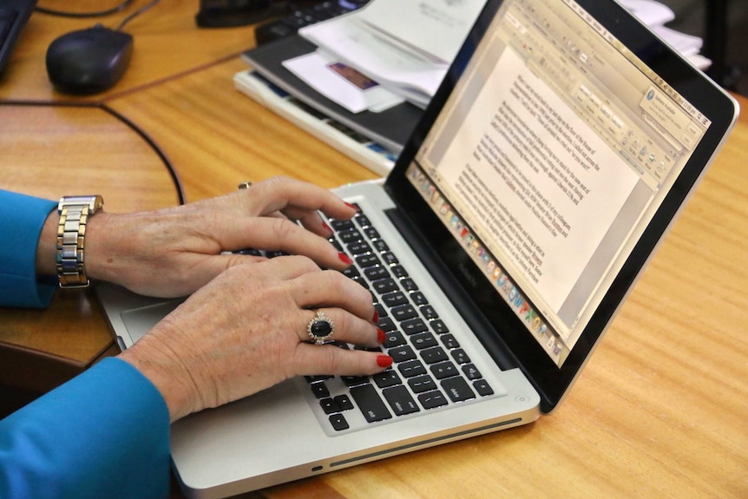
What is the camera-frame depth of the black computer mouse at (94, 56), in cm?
136.3
